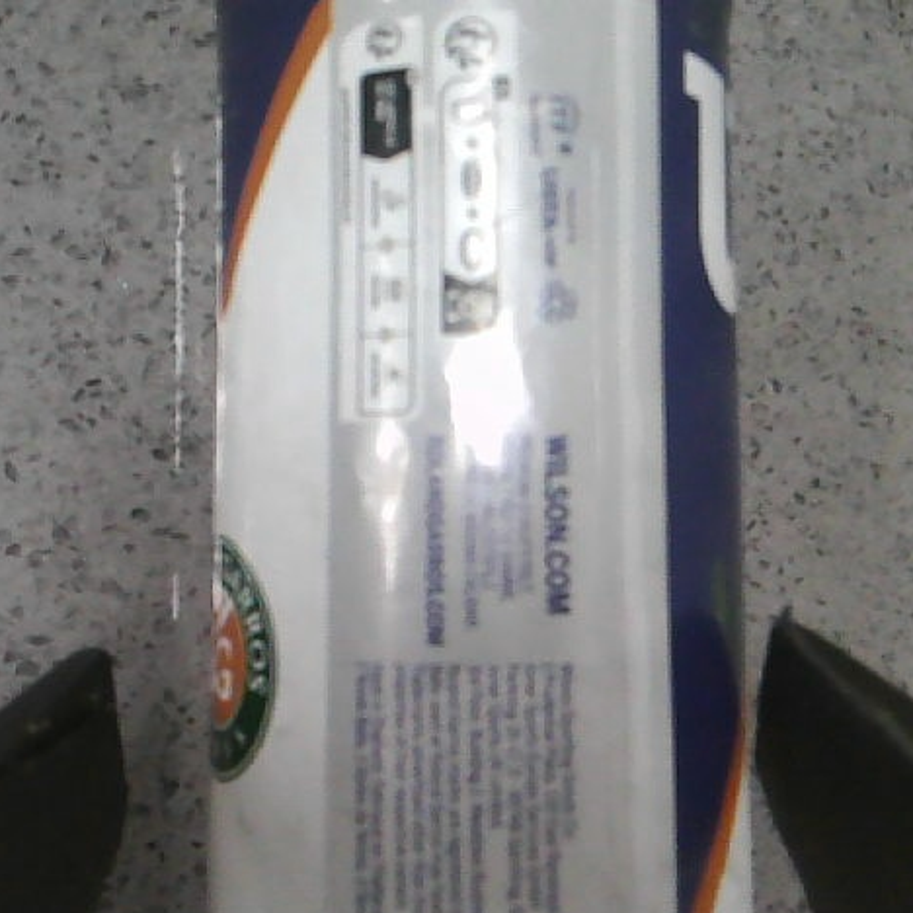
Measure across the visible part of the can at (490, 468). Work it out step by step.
Real span ≈ 4.8 cm
Edge pixels: (219, 468), (736, 468)
Span in pixels = 736 − 219 = 517 px
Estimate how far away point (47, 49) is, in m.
0.154
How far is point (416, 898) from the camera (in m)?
0.077
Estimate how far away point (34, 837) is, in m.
0.092
